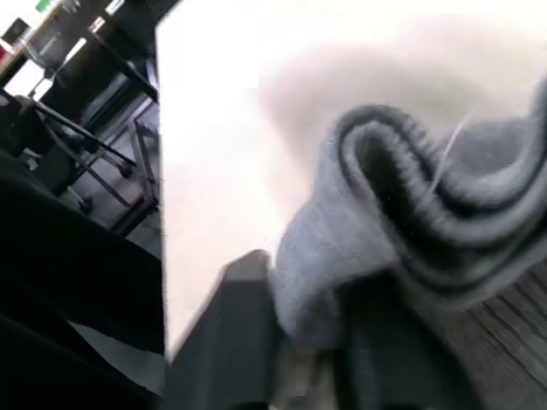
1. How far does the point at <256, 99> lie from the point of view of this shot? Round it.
roughly 11 inches
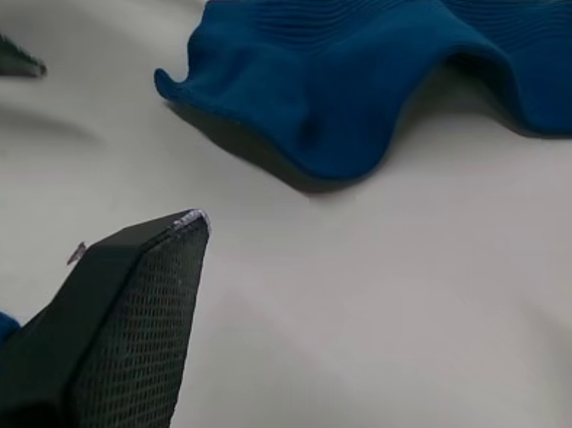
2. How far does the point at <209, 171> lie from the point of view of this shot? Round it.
roughly 7 inches
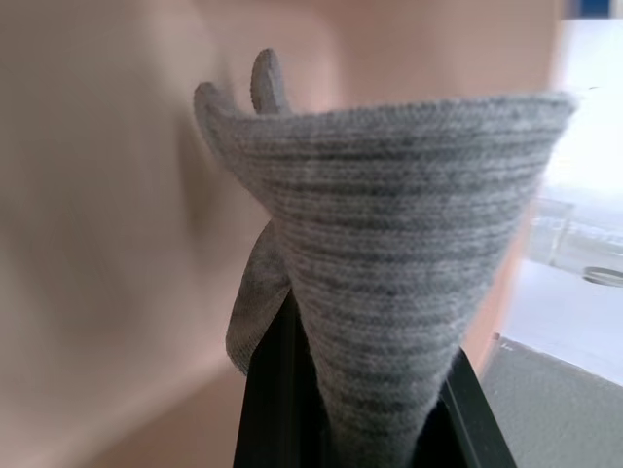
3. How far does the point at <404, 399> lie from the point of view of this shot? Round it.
roughly 2 inches
